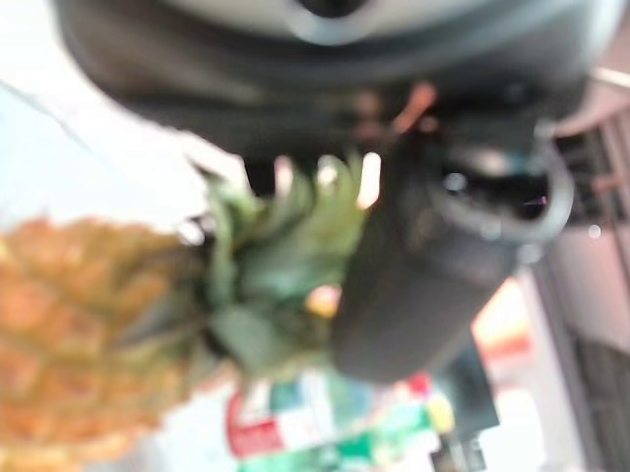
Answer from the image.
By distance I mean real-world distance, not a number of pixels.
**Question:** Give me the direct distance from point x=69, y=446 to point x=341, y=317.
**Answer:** roughly 7.6 centimeters

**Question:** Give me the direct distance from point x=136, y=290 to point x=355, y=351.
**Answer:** roughly 5.7 centimeters

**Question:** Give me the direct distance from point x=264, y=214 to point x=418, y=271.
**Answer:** roughly 4.9 centimeters

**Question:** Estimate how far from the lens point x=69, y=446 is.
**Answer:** roughly 7.3 centimeters

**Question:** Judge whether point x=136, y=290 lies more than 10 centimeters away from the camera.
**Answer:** no

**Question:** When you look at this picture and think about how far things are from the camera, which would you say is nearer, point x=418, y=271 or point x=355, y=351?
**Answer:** point x=418, y=271

